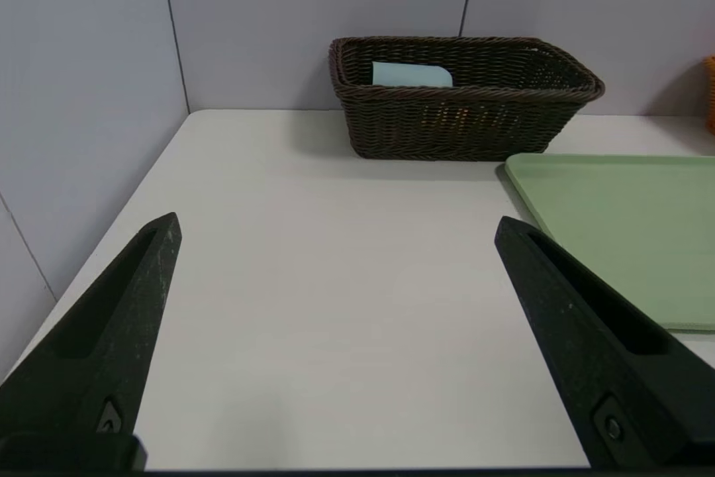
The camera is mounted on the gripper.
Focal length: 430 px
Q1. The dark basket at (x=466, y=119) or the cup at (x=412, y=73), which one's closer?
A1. the dark basket

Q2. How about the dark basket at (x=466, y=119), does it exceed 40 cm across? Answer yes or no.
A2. no

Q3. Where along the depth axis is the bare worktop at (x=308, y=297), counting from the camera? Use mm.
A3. 352 mm

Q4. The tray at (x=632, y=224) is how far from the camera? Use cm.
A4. 41.7 cm

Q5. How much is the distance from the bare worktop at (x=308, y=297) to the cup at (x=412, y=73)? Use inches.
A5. 14.1 in

